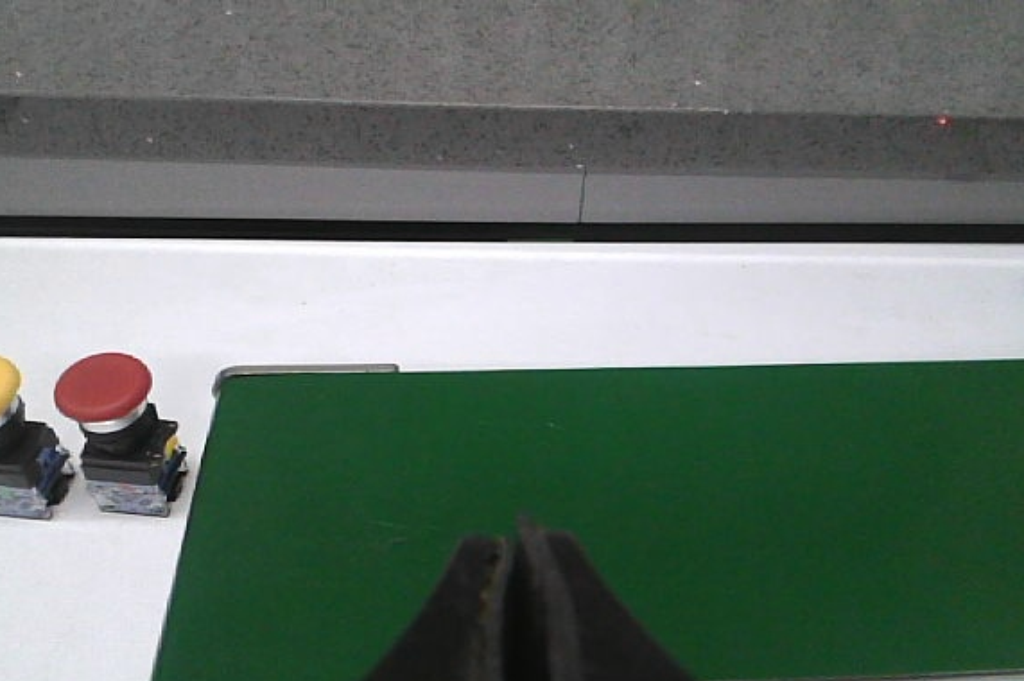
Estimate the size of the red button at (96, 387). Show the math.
Physical size ≈ 3.7 cm
Edges: (56, 387), (149, 387)
Size in the image = 149 - 56 = 93 px
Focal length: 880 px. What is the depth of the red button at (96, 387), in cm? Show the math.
Distance from the camera = focal length × physical size / size in the image = 880 × 3.7 / 93 = 35.0 cm
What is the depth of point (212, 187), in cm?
54.4
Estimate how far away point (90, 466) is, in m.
0.394
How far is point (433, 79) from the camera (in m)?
0.520
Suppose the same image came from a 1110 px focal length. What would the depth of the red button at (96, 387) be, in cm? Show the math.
Distance from the camera = focal length × physical size / size in the image = 1110 × 3.7 / 93 = 44.2 cm
